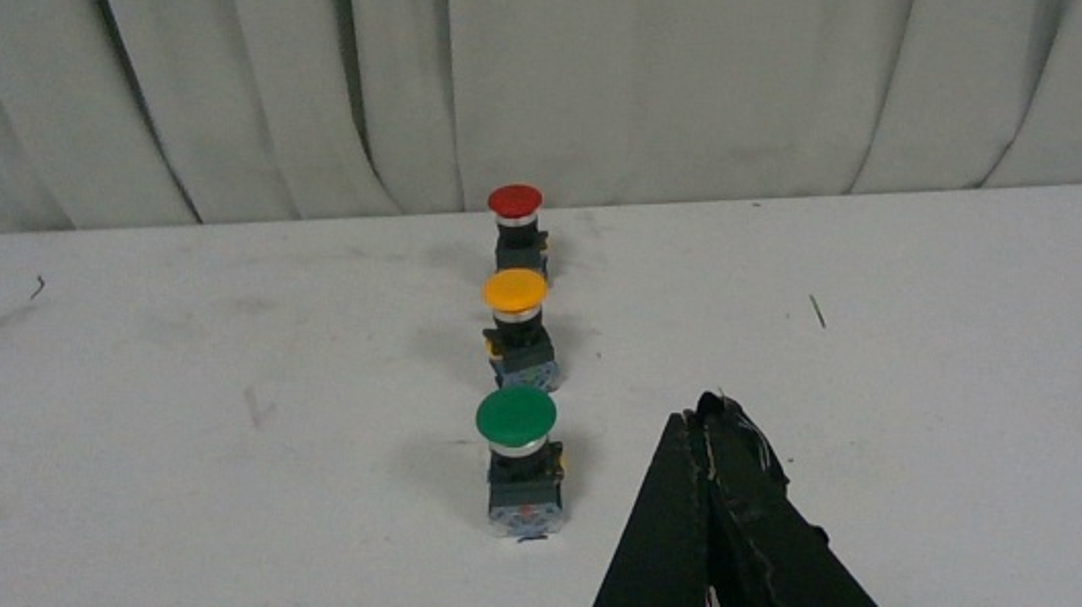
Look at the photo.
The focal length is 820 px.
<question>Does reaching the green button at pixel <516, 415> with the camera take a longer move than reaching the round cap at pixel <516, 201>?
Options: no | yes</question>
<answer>no</answer>
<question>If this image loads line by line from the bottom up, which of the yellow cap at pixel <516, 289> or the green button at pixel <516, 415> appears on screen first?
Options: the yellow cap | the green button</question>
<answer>the green button</answer>
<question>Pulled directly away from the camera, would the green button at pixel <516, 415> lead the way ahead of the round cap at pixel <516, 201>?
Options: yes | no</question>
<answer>no</answer>
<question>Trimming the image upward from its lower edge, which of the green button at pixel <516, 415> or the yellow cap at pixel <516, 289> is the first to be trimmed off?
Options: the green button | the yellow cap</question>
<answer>the green button</answer>
